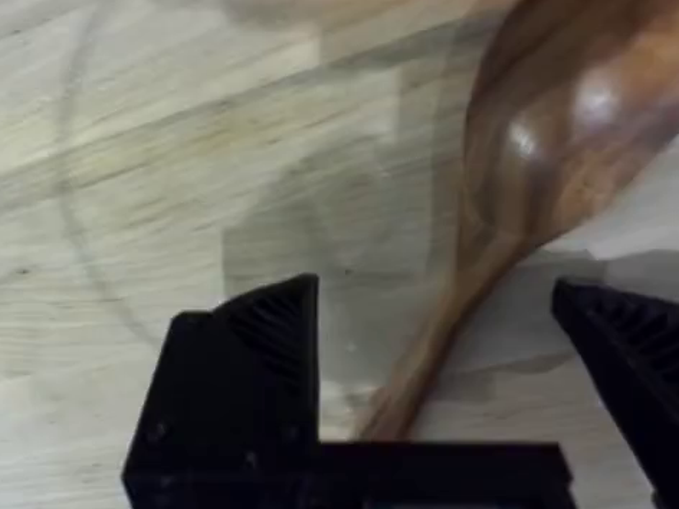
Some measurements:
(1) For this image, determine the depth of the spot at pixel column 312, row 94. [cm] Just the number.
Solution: 20.4
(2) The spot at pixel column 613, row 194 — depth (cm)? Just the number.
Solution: 18.1
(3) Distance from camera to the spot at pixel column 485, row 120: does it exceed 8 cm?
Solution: yep
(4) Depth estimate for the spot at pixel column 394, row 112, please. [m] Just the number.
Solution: 0.203
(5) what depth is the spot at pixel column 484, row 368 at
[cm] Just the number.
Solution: 23.1
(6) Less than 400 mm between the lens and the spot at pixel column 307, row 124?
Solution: yep
